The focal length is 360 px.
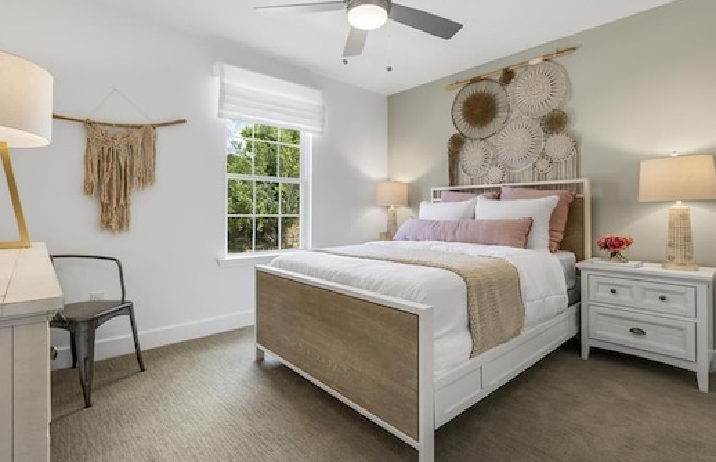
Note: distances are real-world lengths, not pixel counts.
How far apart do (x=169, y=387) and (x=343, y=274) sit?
133cm

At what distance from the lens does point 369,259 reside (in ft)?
7.36

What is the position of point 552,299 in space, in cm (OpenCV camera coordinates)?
(126, 44, 237)

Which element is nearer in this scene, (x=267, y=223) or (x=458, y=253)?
(x=458, y=253)

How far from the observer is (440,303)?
5.24 feet

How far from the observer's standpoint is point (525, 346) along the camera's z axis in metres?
2.13

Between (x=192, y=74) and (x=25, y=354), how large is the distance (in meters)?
2.92

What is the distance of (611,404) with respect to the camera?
2.07m

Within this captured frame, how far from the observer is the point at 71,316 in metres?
2.05

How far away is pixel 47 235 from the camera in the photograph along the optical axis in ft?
7.88

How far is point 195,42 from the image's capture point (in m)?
2.99

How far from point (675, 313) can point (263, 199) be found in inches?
130

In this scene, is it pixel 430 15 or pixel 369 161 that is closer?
pixel 430 15

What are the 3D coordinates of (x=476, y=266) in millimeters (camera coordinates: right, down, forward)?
(631, 187, 1949)

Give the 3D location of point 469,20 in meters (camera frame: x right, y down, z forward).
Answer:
(0.87, -1.65, 2.80)

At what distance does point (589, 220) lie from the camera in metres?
2.98

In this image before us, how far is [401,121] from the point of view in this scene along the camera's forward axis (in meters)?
4.51

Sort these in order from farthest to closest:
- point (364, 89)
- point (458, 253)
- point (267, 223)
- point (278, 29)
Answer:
point (364, 89)
point (267, 223)
point (278, 29)
point (458, 253)

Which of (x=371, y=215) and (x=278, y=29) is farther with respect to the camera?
(x=371, y=215)

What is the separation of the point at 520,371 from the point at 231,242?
2.59 m

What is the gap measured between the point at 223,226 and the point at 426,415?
8.00 feet

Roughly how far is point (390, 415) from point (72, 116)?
9.18 feet

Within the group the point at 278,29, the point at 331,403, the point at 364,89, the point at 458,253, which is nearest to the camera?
the point at 331,403
